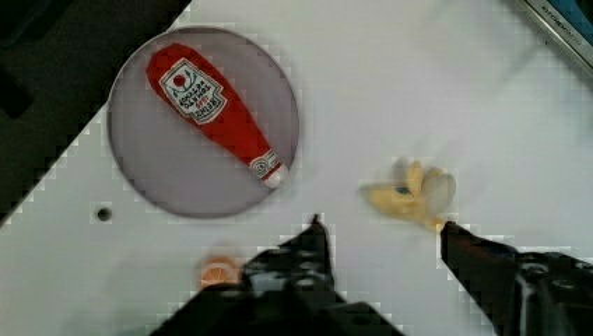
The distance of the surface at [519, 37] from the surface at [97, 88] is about 109.5cm.
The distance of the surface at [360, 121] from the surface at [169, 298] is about 33.9cm.
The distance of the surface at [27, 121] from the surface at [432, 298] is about 119.2cm.
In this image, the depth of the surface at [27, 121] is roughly 121.8cm.
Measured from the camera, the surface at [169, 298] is 55.8cm away.
